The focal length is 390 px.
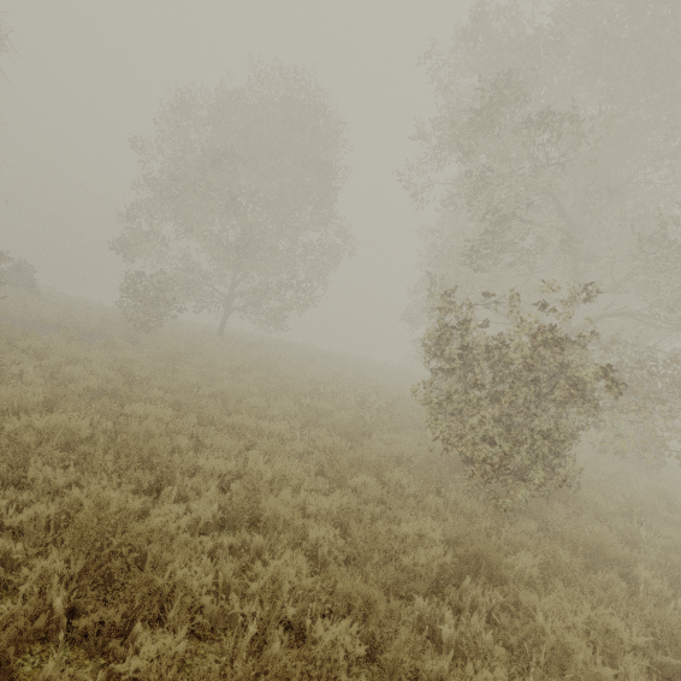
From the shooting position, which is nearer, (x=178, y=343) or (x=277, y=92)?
(x=178, y=343)

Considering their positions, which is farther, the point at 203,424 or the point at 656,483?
the point at 656,483

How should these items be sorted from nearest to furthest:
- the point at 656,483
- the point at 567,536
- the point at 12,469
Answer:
the point at 12,469 → the point at 567,536 → the point at 656,483

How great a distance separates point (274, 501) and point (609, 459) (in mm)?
13588

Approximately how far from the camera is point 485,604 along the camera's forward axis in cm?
388

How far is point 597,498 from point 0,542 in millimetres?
9408

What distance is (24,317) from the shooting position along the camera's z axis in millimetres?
17721

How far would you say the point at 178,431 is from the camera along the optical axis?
715 centimetres

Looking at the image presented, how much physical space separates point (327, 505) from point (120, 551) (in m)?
2.32

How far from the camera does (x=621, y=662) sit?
362cm

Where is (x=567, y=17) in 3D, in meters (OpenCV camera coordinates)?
(7.43, -10.55, 12.49)

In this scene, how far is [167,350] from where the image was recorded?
14.0m

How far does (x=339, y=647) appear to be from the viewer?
298cm

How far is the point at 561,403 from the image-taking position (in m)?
6.44

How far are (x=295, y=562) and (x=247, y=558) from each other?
79cm

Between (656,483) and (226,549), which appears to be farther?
(656,483)

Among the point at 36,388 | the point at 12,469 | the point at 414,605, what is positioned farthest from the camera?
the point at 36,388

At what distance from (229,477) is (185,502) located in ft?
2.63

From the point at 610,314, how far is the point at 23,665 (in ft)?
51.1

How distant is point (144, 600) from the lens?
3338 mm

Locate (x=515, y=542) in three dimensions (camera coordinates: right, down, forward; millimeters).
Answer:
(2529, 2905, 5454)

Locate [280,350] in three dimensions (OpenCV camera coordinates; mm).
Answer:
(-3535, 623, 23175)
